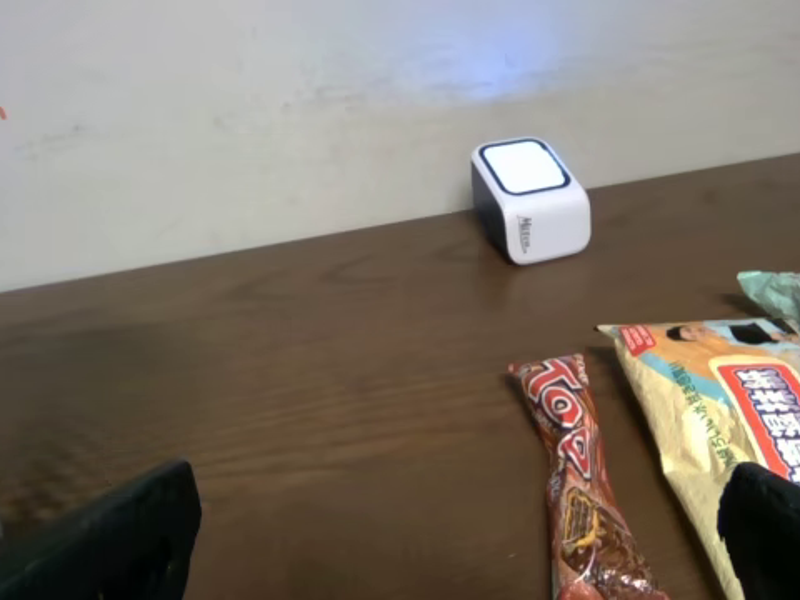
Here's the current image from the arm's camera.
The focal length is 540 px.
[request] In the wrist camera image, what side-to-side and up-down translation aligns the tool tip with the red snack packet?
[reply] Adjust 6.4cm to the right and 13.6cm down.
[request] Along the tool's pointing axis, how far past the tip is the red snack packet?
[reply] The red snack packet is 8.8cm ahead.
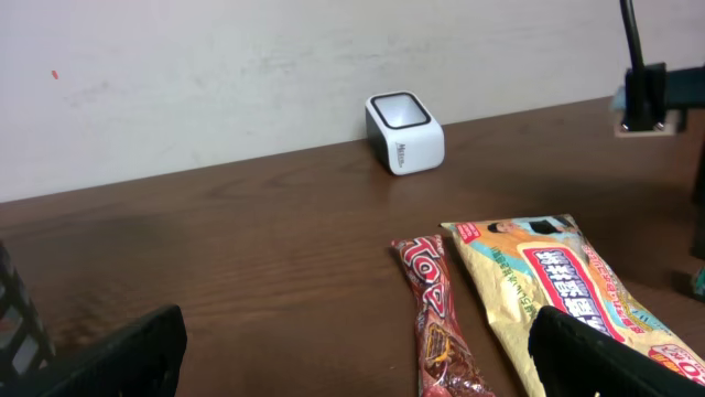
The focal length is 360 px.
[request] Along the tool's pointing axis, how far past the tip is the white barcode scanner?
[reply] The white barcode scanner is 42.1cm ahead.
